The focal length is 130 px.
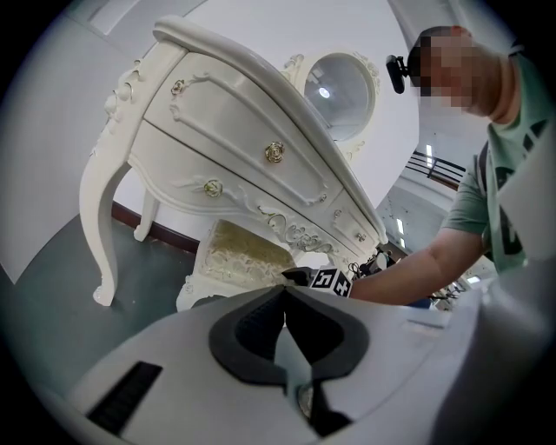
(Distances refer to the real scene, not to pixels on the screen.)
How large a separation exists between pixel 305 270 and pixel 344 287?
0.13 metres

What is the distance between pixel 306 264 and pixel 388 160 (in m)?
1.22

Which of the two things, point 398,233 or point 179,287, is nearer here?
point 179,287

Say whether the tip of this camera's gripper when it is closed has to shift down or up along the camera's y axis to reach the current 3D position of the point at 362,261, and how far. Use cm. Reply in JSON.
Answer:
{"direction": "down", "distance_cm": 13.5}

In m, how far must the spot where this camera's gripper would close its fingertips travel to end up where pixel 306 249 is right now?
0.27

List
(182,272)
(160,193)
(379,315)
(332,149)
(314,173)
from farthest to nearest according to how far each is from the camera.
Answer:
(182,272)
(314,173)
(332,149)
(160,193)
(379,315)

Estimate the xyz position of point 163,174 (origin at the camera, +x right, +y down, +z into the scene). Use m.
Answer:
(-0.168, -0.069, 0.147)

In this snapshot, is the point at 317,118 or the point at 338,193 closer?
the point at 317,118

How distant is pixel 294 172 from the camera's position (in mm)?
235

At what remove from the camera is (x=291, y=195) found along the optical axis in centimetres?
26.4

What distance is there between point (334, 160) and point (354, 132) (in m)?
0.69

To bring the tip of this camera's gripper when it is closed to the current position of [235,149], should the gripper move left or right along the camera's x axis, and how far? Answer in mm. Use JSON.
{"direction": "left", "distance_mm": 71}

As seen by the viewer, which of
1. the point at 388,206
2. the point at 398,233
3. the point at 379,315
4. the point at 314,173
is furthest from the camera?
the point at 398,233

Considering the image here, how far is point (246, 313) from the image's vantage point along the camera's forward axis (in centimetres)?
6.6

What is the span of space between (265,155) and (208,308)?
19.4 cm

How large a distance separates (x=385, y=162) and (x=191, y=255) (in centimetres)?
159.2

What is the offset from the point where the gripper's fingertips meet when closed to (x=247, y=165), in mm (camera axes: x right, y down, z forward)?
(-59, -141, 82)

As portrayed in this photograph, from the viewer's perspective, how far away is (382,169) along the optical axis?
2.933 ft

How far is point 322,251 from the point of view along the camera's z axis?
40.7 cm

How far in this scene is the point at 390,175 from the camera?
988mm

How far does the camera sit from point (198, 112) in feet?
0.40

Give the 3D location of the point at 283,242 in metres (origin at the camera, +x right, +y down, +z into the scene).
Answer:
(0.010, 0.051, 0.329)

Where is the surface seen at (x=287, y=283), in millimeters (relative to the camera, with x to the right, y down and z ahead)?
(26, 198, 397)

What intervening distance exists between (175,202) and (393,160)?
1473 mm

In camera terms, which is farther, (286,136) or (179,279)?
(179,279)

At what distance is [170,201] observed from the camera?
17.1 centimetres

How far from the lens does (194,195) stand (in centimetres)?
18.3
